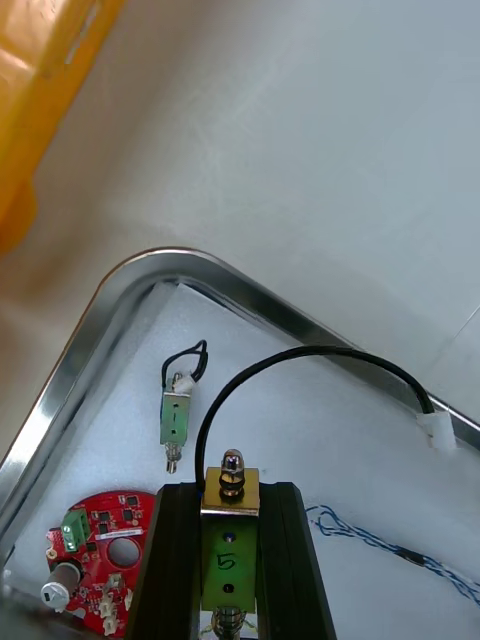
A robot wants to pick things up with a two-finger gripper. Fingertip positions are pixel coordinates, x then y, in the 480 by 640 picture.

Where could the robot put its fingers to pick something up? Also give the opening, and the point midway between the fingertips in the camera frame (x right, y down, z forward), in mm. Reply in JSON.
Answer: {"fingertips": [[141, 424], [207, 432]], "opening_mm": 35, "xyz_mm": [-30, 63, 210]}

